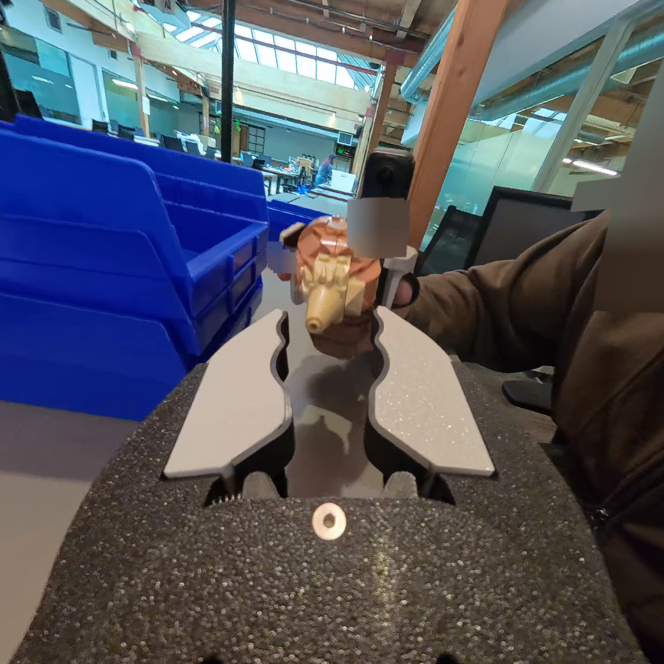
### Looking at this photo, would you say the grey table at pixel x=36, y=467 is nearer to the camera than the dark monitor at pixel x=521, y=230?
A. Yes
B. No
A.

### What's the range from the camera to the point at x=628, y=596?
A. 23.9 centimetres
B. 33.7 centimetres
A.

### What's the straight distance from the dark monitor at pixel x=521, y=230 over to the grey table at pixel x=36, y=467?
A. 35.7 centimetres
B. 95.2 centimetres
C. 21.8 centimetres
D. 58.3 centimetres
B.

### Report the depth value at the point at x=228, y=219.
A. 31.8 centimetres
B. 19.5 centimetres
A.

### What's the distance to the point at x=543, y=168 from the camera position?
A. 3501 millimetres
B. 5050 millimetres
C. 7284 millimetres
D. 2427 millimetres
D.

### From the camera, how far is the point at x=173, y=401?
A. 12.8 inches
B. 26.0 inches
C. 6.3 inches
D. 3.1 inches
D.

